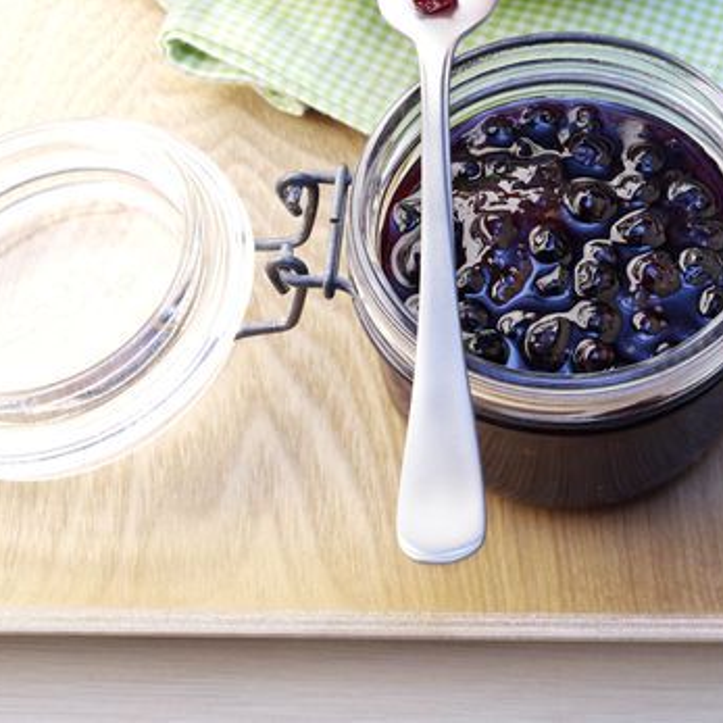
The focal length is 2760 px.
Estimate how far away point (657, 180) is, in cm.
59.9
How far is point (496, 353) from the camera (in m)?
0.578
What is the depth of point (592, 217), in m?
0.590
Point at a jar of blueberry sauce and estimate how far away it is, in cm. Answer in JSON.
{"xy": [588, 261], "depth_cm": 58.3}
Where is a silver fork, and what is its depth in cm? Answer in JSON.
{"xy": [438, 305], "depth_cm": 55.9}
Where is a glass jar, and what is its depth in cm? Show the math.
Position in the image: (613, 403)
Opposite edges: (559, 36), (609, 503)
Apparent span = √((609 − 559)² + (503 − 36)²) = 470 px
Actual span ≈ 10.2 cm
Distance = focal length × actual span / apparent span = 2760 × 10.2 / 470 = 59.9 cm
